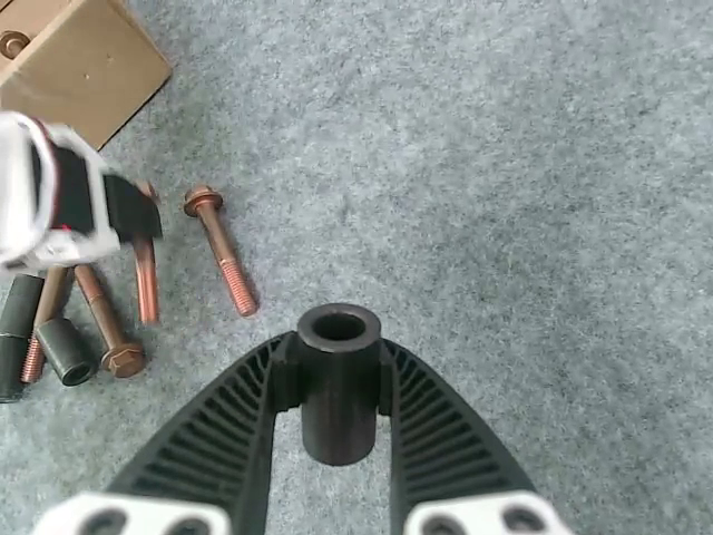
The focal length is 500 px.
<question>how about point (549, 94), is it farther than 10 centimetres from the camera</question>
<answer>yes</answer>
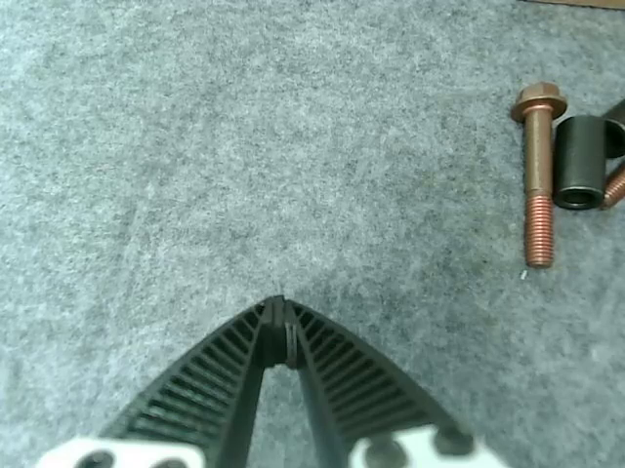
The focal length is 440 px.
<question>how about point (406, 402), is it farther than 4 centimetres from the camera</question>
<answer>yes</answer>
